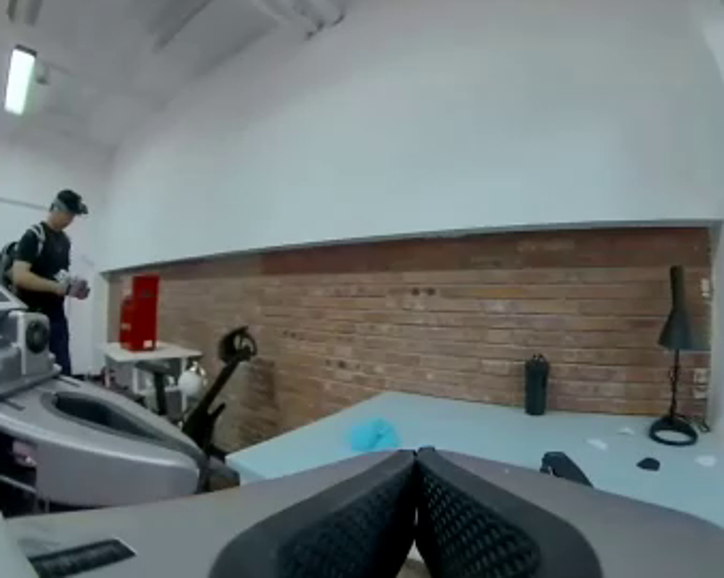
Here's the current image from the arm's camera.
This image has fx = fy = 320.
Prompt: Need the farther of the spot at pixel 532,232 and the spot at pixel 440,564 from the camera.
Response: The spot at pixel 532,232.

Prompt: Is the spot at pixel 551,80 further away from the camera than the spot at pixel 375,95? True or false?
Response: False.

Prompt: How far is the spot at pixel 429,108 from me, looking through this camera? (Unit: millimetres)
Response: 1230 mm.

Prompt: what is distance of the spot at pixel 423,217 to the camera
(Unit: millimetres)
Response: 1208 mm.

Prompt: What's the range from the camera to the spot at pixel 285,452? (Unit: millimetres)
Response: 774 mm.

